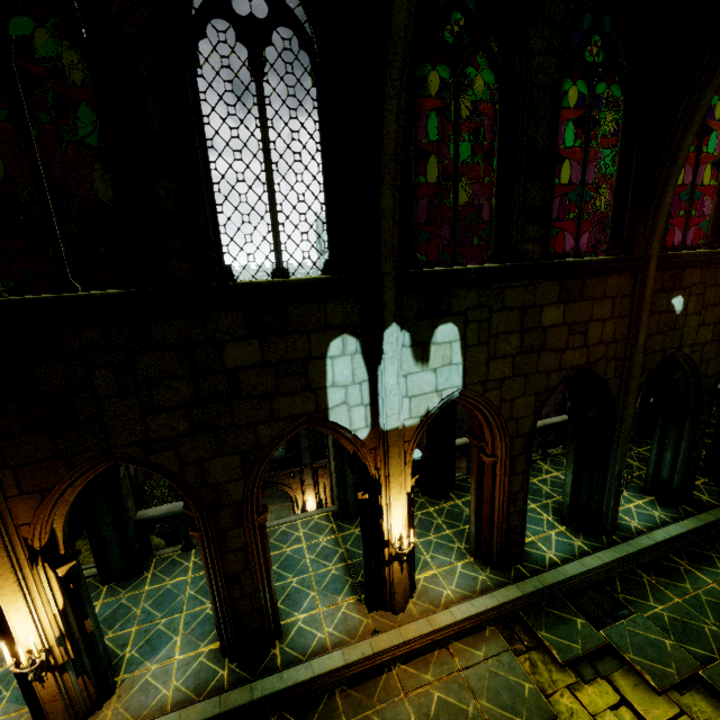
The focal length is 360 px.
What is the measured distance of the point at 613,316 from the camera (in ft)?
25.5

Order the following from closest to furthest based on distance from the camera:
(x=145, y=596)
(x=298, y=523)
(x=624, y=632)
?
(x=624, y=632)
(x=145, y=596)
(x=298, y=523)

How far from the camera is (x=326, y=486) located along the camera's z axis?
2067 cm

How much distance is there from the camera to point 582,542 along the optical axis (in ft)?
30.3

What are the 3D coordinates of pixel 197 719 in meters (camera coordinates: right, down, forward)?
(-2.68, 5.93, 5.94)

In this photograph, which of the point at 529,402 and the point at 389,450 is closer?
the point at 389,450

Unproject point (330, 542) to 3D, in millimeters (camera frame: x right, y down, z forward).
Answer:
(-805, 4939, 9727)

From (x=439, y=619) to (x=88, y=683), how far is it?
6359 mm

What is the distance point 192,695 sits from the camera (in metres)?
6.40

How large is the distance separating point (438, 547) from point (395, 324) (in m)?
6.54

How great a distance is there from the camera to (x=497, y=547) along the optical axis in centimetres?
848

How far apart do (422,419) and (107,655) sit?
7380mm

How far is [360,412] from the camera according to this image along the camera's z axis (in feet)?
21.0

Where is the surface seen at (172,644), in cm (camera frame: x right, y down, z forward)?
(-380, 577, 731)

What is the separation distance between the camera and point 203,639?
737 centimetres

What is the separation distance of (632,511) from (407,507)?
7437mm

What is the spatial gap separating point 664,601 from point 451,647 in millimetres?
4960

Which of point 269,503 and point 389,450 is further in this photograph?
point 269,503

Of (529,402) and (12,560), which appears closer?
(12,560)

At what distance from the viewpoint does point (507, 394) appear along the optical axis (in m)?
7.36

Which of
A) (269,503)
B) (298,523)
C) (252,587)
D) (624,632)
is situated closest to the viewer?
(252,587)

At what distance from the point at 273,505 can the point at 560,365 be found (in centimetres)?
2229

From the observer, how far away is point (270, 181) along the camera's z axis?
5.30 m
